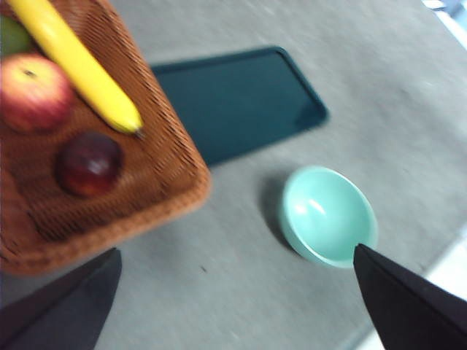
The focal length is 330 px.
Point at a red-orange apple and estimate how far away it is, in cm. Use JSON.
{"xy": [31, 90], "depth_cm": 30.0}
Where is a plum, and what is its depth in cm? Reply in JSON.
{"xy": [90, 164], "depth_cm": 29.8}
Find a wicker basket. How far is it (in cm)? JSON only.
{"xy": [171, 156], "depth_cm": 36.3}
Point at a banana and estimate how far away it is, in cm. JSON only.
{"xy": [76, 61], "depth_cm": 35.4}
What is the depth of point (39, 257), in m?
0.256
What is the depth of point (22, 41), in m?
0.337
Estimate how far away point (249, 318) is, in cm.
35.7
